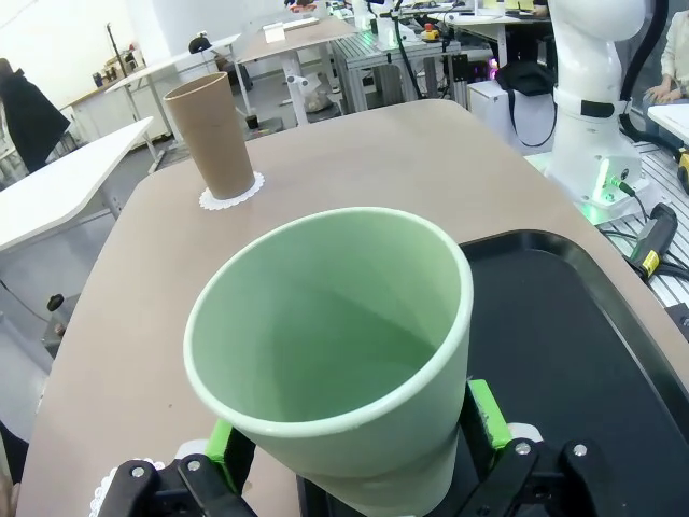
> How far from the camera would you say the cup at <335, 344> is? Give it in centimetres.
It's about 15.5 cm away.
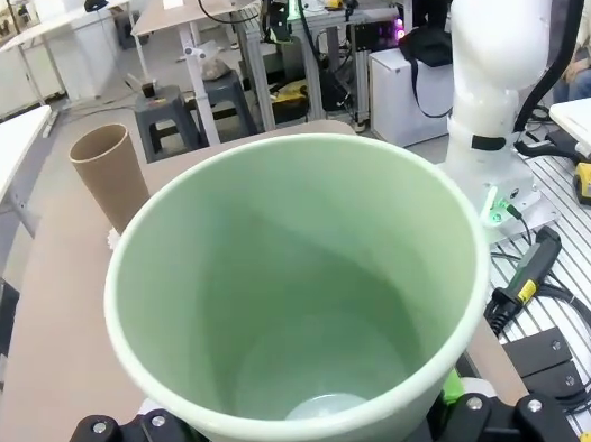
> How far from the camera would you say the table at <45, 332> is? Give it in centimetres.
It's about 46.1 cm away.
